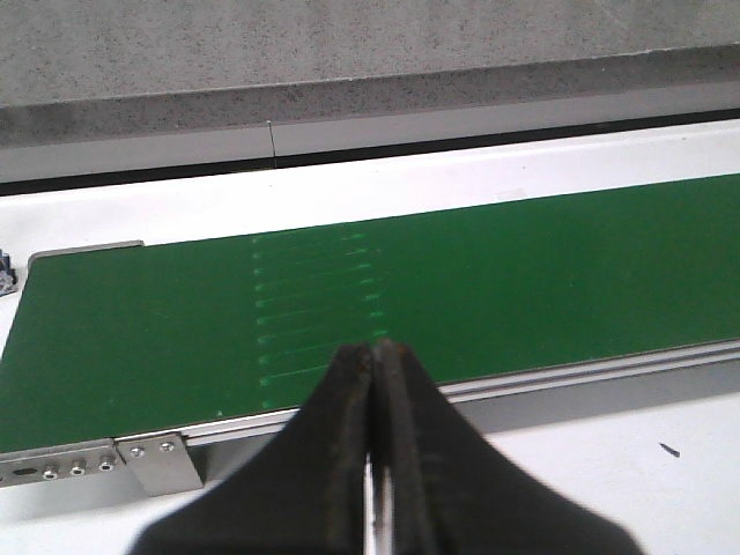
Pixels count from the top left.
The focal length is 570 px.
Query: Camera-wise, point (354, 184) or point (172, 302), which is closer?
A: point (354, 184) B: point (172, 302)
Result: B
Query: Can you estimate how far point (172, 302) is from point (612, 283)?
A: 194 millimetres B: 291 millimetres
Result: B
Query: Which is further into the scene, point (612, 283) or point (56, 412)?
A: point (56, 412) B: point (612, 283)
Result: B
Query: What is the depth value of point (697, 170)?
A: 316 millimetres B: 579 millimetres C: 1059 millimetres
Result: B
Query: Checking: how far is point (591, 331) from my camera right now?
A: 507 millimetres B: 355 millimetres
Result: B
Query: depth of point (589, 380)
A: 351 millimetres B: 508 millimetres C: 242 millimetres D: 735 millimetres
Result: A
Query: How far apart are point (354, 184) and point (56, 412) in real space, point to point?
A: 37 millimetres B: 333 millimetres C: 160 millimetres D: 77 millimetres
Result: B
